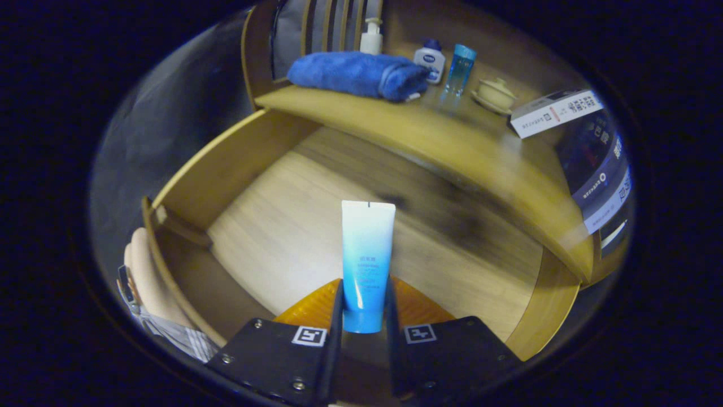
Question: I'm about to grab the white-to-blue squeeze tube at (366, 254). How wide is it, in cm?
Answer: 3.3 centimetres

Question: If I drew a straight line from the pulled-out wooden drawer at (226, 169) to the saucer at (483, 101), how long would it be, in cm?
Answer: 40.2 centimetres

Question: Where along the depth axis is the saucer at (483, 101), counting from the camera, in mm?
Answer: 204 millimetres

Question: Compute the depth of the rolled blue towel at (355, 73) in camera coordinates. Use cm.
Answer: 13.2 centimetres

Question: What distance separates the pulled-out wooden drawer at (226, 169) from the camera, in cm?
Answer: 18.6 centimetres

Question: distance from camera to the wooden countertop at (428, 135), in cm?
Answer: 13.1 centimetres

